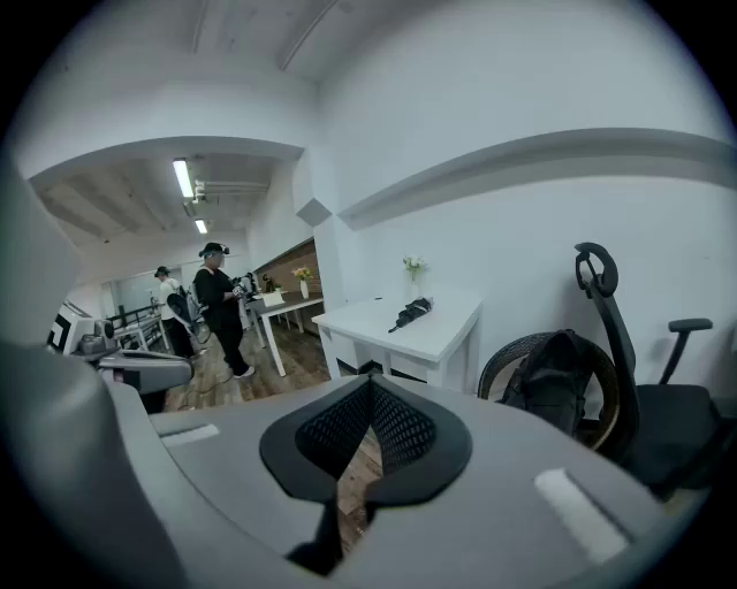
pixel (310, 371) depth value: 1741 millimetres
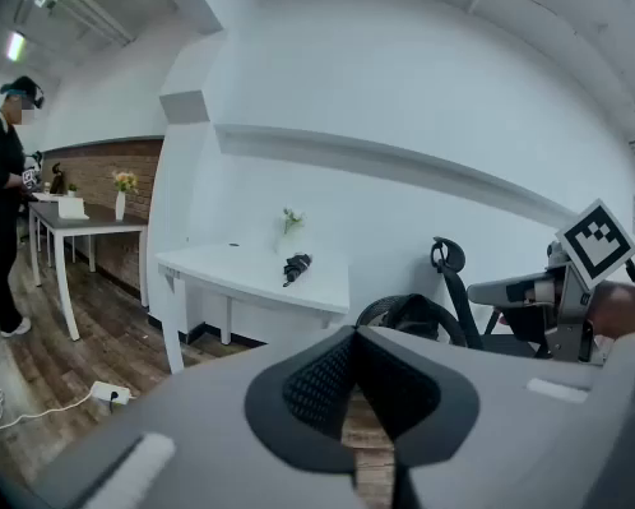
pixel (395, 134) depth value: 864 millimetres
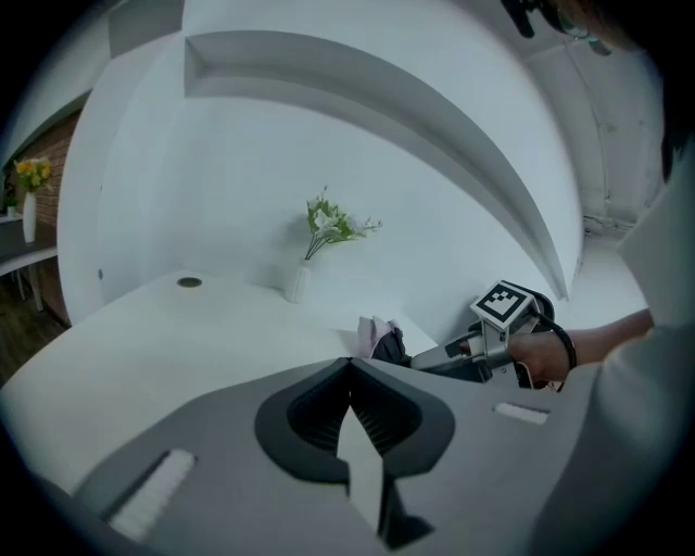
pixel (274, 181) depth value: 403 millimetres
